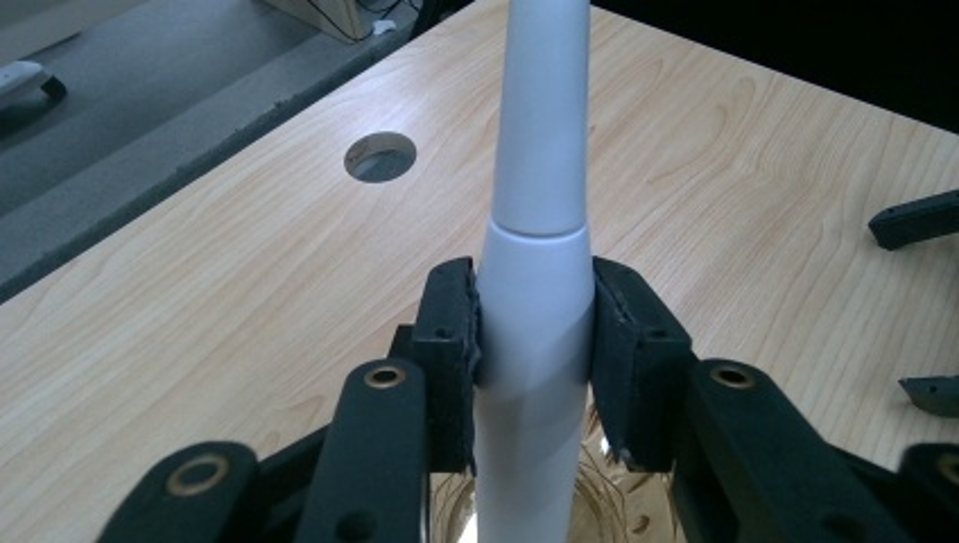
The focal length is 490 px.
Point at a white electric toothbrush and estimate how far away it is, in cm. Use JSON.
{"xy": [534, 277], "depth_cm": 8.7}
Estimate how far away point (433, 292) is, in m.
0.091
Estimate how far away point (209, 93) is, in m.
1.349
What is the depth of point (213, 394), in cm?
24.5
